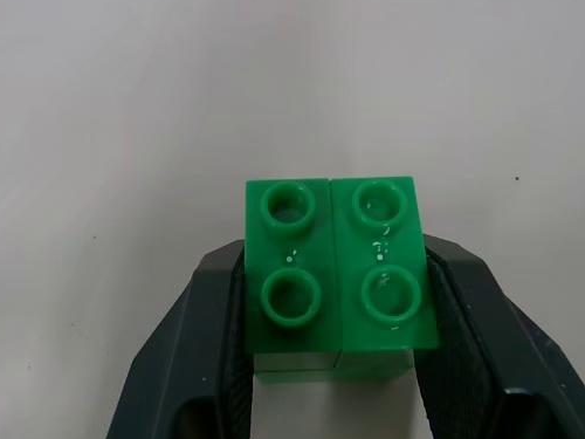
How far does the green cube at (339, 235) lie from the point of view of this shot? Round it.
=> 0.08m
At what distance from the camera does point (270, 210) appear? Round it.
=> 0.09m
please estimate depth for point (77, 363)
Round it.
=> 0.11m
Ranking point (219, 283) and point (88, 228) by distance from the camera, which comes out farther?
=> point (88, 228)
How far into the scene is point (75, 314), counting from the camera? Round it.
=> 0.11m
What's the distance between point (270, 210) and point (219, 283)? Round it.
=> 0.02m
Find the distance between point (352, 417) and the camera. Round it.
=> 0.10m
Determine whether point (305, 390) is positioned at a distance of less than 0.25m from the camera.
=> yes
